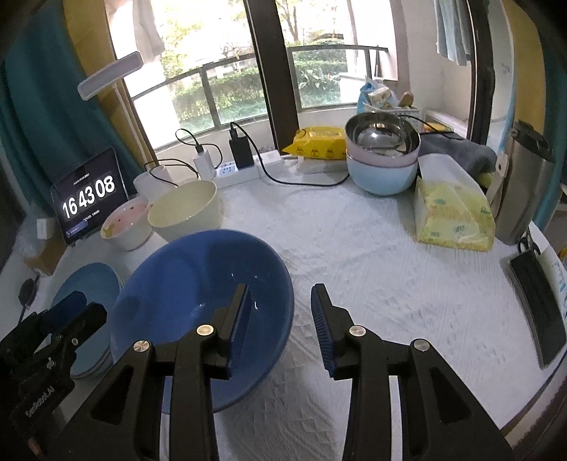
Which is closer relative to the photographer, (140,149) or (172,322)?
(172,322)

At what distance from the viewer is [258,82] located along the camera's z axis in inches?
61.57

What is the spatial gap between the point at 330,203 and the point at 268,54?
1.290 feet

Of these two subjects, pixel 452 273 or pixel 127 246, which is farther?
pixel 127 246

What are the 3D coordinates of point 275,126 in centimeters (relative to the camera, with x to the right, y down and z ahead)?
(-1.2, -27.5, 52.3)

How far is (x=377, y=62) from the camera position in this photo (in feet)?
5.026

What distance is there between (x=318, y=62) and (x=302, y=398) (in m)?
2.178

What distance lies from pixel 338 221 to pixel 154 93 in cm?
206.7

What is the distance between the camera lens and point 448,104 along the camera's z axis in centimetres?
149.4

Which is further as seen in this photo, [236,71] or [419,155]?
[236,71]

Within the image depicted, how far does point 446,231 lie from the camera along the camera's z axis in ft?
0.698

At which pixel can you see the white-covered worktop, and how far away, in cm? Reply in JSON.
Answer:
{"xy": [372, 270], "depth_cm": 23.0}

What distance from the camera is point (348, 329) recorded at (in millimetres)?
78

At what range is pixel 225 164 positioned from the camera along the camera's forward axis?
1.527ft

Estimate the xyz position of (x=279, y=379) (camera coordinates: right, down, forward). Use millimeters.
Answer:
(0, 133, 163)

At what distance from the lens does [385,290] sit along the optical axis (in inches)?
8.14

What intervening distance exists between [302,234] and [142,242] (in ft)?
0.937

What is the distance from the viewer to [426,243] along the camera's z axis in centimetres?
23.4
